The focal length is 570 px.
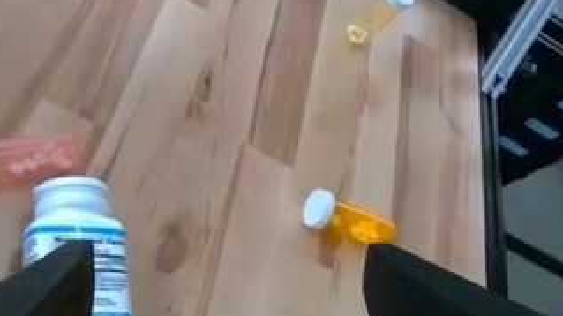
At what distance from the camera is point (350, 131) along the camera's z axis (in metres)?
0.470

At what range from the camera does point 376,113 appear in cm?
49.7

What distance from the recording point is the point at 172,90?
0.390 metres

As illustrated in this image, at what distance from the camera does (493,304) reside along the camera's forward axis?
84 millimetres

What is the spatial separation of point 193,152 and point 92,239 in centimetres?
11.9

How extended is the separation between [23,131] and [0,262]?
0.081m

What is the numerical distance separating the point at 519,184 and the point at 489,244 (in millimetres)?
1752

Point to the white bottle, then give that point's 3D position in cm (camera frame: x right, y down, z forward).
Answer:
[108,272], at (-8.4, 5.5, 26.6)

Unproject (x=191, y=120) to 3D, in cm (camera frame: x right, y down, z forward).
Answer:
(-6.2, -2.5, 38.7)

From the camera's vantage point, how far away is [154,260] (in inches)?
12.75

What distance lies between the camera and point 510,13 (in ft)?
2.120

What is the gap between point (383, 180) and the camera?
0.463 m

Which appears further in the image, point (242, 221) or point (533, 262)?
point (533, 262)

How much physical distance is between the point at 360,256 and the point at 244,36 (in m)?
0.191

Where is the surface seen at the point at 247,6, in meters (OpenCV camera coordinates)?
(-0.029, -0.125, 0.476)

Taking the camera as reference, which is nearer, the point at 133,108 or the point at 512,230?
the point at 133,108

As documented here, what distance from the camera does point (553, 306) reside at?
6.273ft

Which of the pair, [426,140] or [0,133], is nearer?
[0,133]
